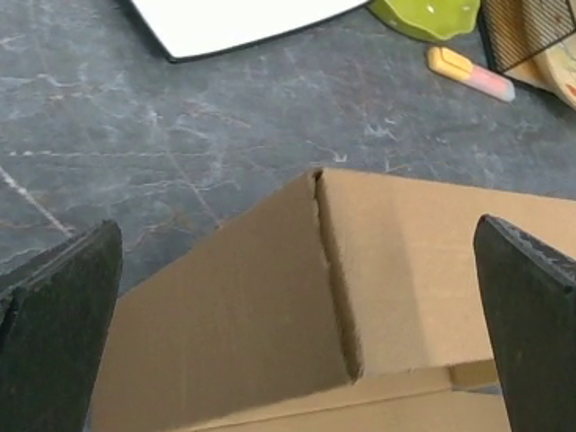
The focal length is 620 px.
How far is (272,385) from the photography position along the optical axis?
181 millimetres

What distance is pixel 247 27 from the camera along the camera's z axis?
0.402 m

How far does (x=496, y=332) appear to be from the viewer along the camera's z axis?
136 millimetres

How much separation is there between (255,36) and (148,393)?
0.812ft

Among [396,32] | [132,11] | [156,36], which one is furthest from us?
[396,32]

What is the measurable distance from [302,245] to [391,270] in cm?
2.6

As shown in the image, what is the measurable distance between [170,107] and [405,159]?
0.671ft

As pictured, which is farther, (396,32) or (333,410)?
(396,32)

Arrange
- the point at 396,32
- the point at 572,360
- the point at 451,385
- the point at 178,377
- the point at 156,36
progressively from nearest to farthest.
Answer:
the point at 572,360
the point at 178,377
the point at 156,36
the point at 451,385
the point at 396,32

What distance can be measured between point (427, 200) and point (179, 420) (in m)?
0.116

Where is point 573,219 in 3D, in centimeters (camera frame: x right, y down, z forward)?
(11.8, 0.1, 25.1)

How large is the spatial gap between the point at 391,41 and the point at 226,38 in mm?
191

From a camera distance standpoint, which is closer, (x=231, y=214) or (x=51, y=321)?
(x=51, y=321)

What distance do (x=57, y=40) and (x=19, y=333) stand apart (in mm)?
278

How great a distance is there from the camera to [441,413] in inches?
16.91

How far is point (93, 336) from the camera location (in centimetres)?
13.4

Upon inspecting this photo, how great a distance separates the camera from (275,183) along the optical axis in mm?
401

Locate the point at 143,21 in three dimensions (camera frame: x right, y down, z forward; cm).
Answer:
(-8.4, -11.3, 34.9)

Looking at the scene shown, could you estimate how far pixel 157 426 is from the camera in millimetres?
239

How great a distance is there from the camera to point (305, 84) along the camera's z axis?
44.3 cm

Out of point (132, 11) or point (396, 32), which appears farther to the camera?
point (396, 32)

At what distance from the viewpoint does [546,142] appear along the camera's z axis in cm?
63.6

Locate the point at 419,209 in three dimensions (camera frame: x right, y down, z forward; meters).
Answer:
(0.041, -0.002, 0.191)
